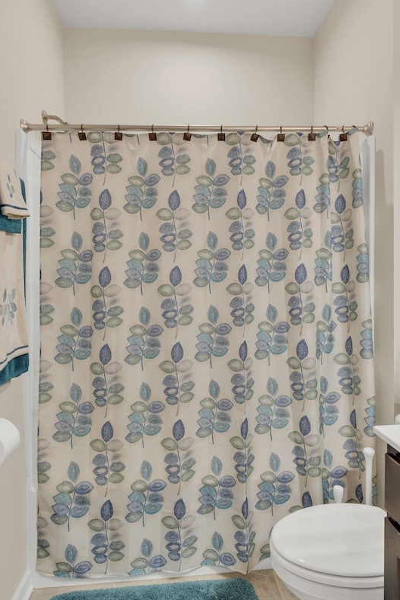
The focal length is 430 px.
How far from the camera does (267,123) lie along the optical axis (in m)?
2.61

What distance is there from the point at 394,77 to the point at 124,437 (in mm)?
1815

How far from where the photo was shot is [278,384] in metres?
1.89

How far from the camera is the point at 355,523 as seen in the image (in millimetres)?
1501

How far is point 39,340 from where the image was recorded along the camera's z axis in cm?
181

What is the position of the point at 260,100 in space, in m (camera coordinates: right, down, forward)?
(0.36, -1.20, 2.58)

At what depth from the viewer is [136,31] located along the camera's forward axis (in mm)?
2481

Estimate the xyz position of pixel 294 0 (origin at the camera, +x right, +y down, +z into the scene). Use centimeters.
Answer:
(50, -157, 224)

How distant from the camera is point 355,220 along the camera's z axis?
1846 mm

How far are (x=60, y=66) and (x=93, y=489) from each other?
219cm

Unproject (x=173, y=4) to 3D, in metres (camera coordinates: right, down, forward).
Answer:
(-0.14, -1.54, 2.25)

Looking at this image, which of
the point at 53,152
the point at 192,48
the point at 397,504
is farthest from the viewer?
the point at 192,48

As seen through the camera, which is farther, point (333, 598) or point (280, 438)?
point (280, 438)

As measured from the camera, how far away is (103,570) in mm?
1881

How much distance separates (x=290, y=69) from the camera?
2.58 m

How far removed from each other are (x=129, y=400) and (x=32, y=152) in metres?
1.12

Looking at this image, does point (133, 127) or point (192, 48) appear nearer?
point (133, 127)

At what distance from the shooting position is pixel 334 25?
2.26 meters

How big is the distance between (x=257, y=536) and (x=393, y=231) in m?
1.42

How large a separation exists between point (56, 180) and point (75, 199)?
0.36 feet

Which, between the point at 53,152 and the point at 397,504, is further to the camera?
the point at 53,152

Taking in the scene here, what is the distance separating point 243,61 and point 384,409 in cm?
208

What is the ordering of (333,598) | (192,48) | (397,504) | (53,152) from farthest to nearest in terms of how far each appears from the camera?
(192,48), (53,152), (333,598), (397,504)
